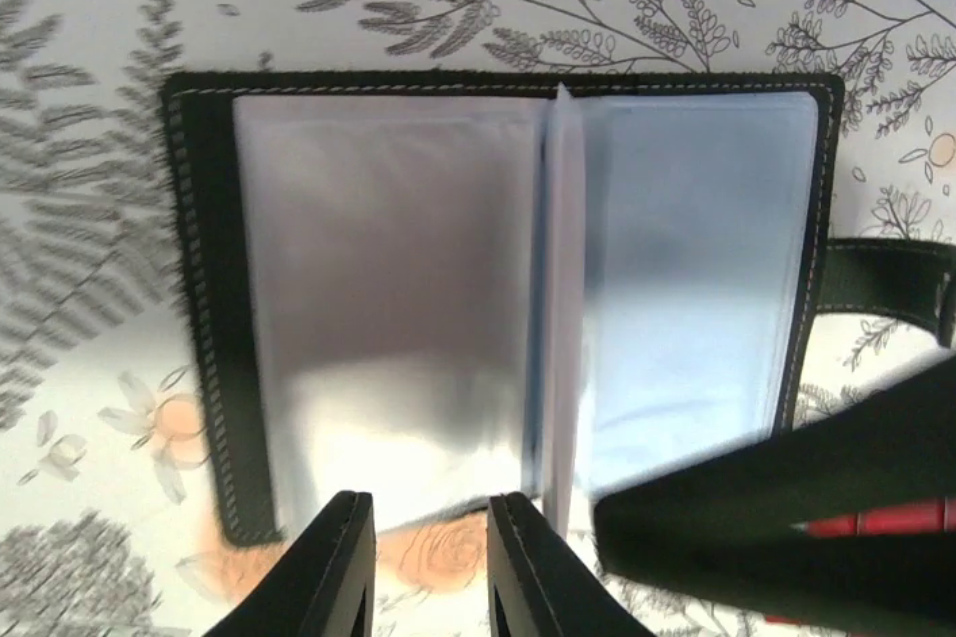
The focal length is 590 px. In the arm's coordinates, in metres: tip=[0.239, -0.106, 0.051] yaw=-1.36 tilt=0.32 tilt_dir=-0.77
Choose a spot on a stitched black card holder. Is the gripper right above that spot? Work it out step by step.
Stitched black card holder: pixel (880, 277)
Going straight down, the gripper lands at: (383, 411)
Offset right in the picture: about 0.130 m
Offset up in the picture: about 0.024 m
Picture right, in the arm's axes = (cos(yaw), sin(yaw)) = (cos(-1.36), sin(-1.36)) = (0.209, -0.978)
Picture up, in the arm's axes = (-sin(yaw), cos(yaw)) = (0.978, 0.209)
Move = offset right * picture right + offset up * picture up = 0.130 * (0.209, -0.978) + 0.024 * (0.978, 0.209) = (0.051, -0.122) m
Target = tip + move = (0.239, -0.106) + (0.051, -0.122) = (0.290, -0.228) m
Distance to move = sqrt(0.051^2 + (-0.122)^2) = 0.132 m
Lined up (within 0.02 m)? 0.132 >= 0.02, so no
